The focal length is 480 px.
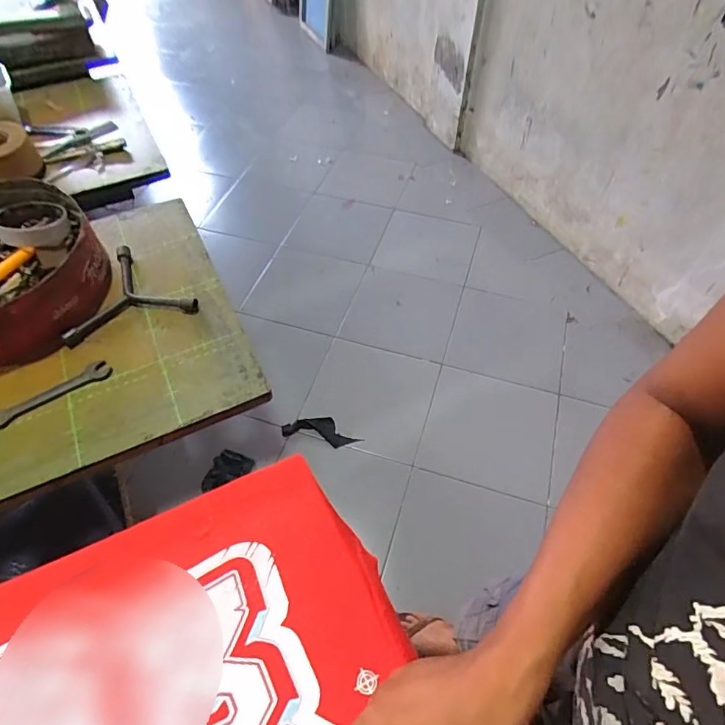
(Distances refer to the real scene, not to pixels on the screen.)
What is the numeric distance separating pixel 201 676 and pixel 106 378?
325 mm

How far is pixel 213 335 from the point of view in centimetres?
57.4

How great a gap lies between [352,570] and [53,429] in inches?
13.53

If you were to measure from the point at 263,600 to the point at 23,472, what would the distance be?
0.275 metres

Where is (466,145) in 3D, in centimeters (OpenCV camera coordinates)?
(52.7, -110.0, 240.8)

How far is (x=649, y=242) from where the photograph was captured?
1581 mm

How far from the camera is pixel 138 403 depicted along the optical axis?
0.513m

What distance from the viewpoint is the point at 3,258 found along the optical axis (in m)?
0.586

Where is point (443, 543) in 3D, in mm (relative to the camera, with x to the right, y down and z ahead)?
(222, 497, 1309)

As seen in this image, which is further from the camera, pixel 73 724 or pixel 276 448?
pixel 276 448

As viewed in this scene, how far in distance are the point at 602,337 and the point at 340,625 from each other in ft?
5.321

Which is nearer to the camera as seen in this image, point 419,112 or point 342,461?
point 342,461

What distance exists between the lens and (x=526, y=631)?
283 millimetres

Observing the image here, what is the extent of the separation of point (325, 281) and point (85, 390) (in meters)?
1.509

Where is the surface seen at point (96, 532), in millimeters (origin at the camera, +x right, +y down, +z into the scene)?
(-525, 336, 940)

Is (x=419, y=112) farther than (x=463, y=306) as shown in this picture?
Yes

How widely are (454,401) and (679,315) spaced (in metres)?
0.837

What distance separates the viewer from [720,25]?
1174 mm

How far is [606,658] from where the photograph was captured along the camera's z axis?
0.982 feet

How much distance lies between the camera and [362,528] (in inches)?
52.11

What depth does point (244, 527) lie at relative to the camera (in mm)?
431

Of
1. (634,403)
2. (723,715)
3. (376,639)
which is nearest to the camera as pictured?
(723,715)

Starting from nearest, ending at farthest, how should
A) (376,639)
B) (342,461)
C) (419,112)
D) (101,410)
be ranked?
(376,639), (101,410), (342,461), (419,112)
